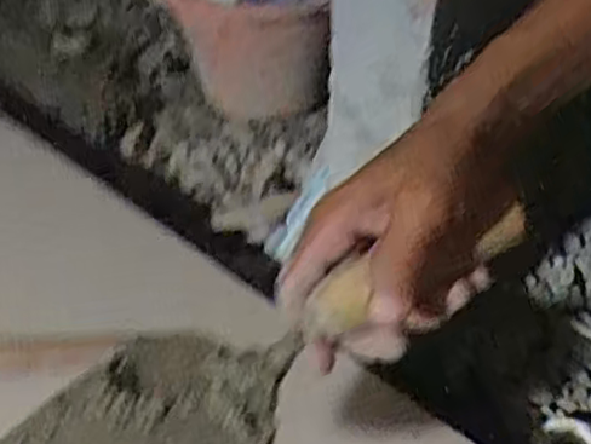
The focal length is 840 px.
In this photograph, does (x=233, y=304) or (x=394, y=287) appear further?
(x=233, y=304)

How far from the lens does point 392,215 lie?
40.8 cm

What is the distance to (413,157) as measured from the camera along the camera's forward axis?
415 millimetres

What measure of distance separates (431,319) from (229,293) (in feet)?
1.365

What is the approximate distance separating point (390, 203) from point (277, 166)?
0.485 m

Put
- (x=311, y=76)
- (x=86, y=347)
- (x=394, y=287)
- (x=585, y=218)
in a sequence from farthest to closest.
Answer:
(x=311, y=76)
(x=585, y=218)
(x=86, y=347)
(x=394, y=287)

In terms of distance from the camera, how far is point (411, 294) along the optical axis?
15.63 inches

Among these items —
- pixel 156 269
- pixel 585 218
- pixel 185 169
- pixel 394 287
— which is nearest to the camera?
pixel 394 287

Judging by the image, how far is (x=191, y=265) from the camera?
2.523 feet

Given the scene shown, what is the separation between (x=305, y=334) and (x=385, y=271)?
53mm

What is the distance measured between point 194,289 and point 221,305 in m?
0.031

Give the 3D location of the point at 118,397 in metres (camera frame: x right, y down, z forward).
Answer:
(-0.086, 0.085, 0.404)

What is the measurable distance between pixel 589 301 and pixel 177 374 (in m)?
0.493

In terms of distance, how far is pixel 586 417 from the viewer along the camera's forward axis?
27.06 inches

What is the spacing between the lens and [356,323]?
41.1 centimetres

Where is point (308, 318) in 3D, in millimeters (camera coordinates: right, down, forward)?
(6, 48, 412)

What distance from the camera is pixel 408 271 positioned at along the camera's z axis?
394 millimetres

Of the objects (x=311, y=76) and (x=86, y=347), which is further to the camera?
(x=311, y=76)

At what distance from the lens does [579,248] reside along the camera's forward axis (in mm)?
812

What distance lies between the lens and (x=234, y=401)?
0.417 meters

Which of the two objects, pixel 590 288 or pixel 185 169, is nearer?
pixel 590 288

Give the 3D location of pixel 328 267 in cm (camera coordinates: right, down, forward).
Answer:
(1.7, 2.3, 41.6)

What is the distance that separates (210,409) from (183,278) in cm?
35.8
